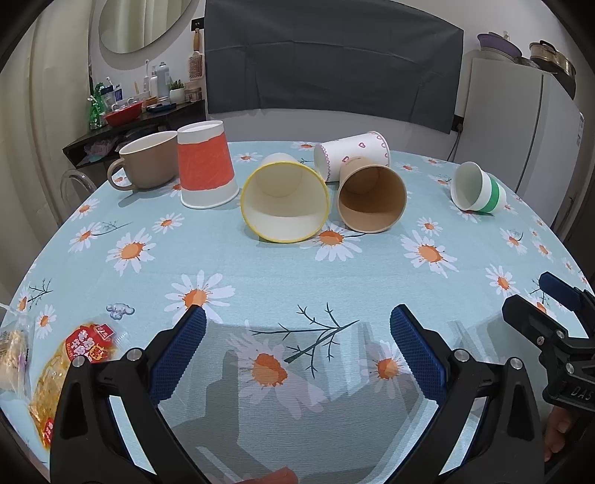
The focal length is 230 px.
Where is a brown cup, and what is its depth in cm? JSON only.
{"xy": [372, 199], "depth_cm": 26.2}
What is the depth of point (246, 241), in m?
0.209
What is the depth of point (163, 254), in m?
0.189
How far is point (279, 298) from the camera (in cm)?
16.3
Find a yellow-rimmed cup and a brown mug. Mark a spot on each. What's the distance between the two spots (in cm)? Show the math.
Yellow-rimmed cup: at (285, 203), depth ≈ 20.4 cm
Brown mug: at (147, 160), depth ≈ 24.8 cm
Gap across the image ≈ 20.6 cm
Depth gap = 24.8 - 20.4 = 4.4 cm
Straight-line distance = sqrt(gap across the image^2 + depth gap^2) = sqrt(20.6^2 + 4.4^2) = 21.1 cm
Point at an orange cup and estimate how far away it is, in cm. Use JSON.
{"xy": [206, 169], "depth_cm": 22.7}
